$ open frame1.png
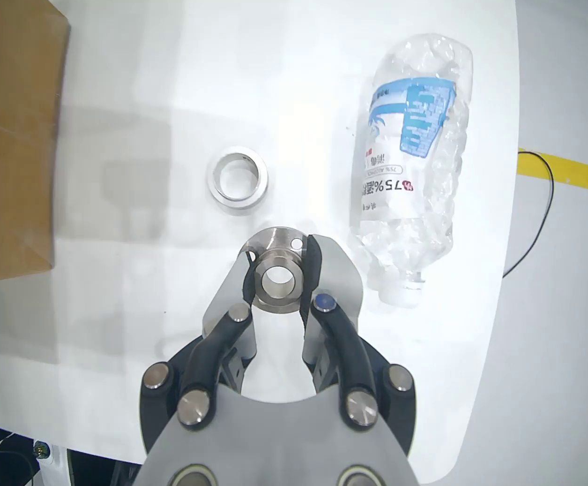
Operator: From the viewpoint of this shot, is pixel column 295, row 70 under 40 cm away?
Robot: yes
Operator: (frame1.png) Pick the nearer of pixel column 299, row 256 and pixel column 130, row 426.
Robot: pixel column 299, row 256
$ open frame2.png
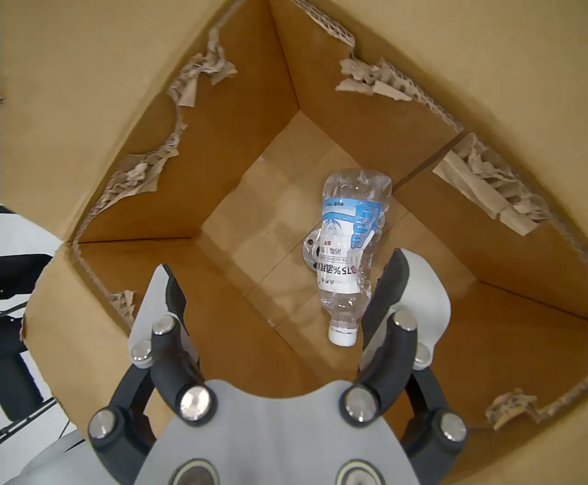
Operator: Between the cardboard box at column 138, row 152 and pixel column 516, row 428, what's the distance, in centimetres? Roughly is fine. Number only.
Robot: 31
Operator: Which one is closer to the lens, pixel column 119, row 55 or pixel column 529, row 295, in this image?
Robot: pixel column 119, row 55
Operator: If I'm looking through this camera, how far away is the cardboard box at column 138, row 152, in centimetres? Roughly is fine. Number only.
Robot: 16
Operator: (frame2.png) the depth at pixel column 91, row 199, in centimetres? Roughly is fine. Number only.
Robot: 16
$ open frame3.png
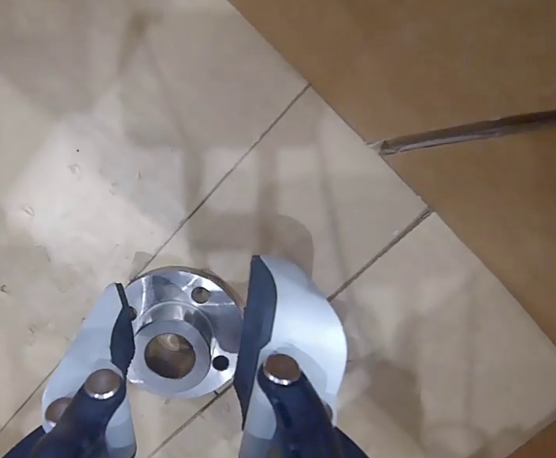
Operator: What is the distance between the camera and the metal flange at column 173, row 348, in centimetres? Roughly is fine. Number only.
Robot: 14
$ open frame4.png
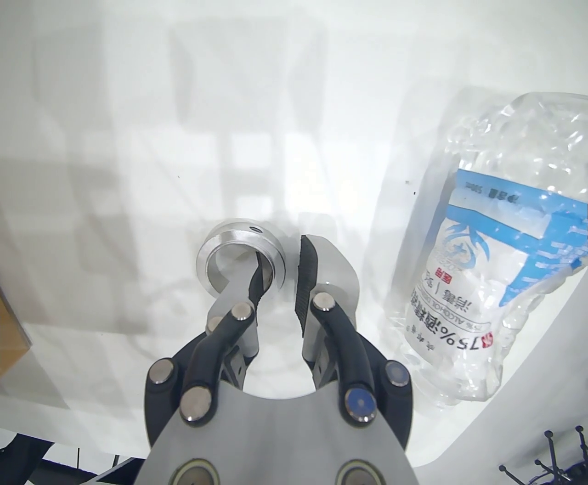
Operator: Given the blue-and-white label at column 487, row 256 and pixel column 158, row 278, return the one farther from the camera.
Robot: pixel column 158, row 278
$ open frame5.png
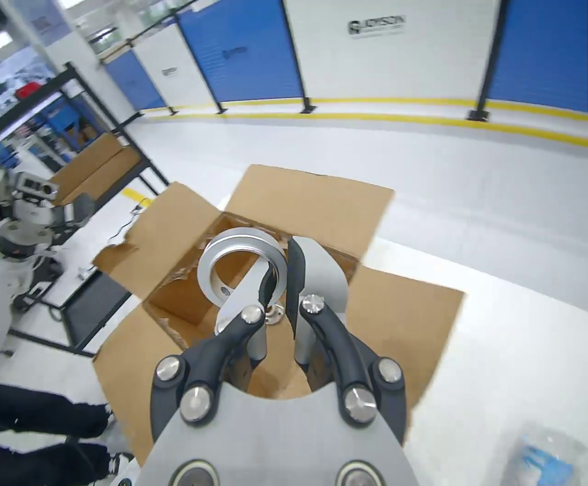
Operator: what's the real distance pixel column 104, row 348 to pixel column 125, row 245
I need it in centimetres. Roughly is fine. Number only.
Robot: 18
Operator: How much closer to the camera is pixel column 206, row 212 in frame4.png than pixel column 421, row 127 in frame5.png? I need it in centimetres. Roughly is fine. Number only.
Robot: 150
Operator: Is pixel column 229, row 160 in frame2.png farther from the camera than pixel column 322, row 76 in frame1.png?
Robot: yes
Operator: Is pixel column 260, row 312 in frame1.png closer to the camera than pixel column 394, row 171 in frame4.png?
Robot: no
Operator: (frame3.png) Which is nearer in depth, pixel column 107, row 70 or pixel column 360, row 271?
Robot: pixel column 107, row 70
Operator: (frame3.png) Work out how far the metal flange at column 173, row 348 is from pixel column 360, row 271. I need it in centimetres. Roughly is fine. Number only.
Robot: 8
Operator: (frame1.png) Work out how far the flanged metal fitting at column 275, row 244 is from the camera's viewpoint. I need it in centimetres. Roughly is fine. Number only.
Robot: 13
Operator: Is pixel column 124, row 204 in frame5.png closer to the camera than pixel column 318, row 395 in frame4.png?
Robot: no
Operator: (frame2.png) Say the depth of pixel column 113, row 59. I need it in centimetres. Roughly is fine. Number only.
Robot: 13
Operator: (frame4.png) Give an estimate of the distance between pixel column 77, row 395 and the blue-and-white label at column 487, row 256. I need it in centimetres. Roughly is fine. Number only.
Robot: 33
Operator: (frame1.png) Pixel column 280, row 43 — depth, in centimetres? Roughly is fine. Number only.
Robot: 19
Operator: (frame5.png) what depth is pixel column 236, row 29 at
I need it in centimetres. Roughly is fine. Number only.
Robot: 189
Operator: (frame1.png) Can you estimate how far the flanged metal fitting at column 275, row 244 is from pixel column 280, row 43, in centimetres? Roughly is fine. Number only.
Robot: 18
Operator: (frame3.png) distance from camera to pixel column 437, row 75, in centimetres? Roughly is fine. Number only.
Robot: 9
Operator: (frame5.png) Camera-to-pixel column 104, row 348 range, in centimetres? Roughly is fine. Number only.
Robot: 36
